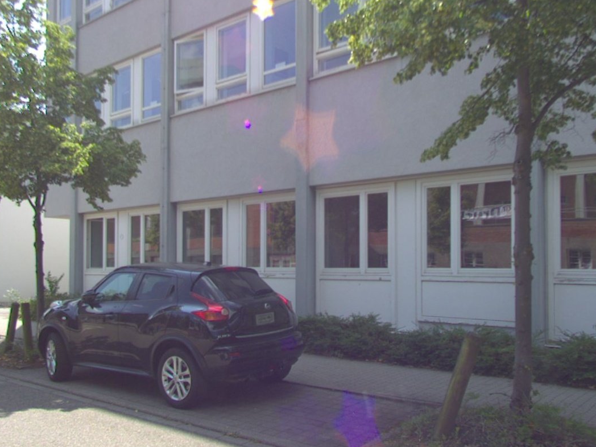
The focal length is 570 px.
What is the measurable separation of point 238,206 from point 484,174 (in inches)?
233

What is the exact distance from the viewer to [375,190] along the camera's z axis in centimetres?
1138

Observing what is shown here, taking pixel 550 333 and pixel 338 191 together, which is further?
pixel 338 191

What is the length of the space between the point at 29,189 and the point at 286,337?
5.36 metres

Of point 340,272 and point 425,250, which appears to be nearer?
point 425,250

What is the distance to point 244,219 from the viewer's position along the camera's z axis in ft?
44.4

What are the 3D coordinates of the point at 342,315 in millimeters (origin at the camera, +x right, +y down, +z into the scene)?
(905, 1840, 11659)

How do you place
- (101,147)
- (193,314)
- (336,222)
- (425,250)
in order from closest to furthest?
(193,314) → (101,147) → (425,250) → (336,222)

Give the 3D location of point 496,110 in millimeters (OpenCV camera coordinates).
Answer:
(1849, -1026, 5490)

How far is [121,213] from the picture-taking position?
16.6 m

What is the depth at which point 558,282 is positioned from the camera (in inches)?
364

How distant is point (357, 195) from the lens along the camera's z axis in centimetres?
1165

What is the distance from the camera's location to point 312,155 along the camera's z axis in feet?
39.8

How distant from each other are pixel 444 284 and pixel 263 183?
15.5 ft

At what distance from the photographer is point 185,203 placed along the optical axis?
14.6 meters

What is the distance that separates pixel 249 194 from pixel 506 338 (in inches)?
263

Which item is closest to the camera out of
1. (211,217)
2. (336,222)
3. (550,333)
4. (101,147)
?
(101,147)

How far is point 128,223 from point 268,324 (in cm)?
1115

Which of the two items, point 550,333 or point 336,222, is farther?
point 336,222

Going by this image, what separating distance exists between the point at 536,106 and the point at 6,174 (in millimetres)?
8254

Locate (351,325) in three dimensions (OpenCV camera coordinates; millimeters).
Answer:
(881, 1636, 9340)

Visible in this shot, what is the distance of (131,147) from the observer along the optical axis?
11.0 m

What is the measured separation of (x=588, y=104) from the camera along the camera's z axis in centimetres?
580
